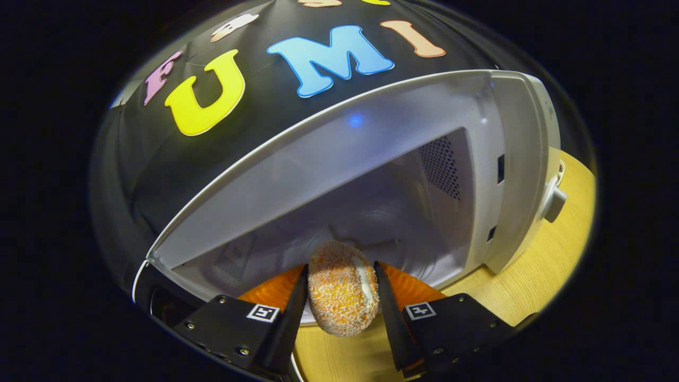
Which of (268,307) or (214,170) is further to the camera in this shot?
(214,170)

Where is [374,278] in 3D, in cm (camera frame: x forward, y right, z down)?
(11.6, 2.7, 7.3)

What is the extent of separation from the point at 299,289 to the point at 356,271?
4.6 cm

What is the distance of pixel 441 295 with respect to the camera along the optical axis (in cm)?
7.4

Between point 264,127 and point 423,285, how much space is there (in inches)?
20.04

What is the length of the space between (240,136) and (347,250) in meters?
0.474

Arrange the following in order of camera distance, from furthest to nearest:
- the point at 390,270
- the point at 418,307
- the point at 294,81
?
the point at 294,81
the point at 390,270
the point at 418,307

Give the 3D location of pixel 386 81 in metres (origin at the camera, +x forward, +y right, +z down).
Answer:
(0.396, 0.143, -0.396)

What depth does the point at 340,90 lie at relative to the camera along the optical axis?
0.401m

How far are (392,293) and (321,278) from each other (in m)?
0.055

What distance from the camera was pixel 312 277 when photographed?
0.116 m

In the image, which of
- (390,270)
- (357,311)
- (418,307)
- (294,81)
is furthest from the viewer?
(294,81)

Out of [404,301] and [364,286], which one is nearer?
[404,301]

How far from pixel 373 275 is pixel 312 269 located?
0.159ft

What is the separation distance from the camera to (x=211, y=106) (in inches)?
13.32

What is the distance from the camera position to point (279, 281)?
103 mm

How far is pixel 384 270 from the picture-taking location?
11.9 centimetres

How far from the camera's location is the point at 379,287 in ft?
0.351

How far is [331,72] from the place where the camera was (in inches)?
14.76

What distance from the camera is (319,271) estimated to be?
12.0 cm

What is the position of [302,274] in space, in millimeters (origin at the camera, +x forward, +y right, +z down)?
(120, -30, 71)

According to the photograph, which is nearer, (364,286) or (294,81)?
(364,286)
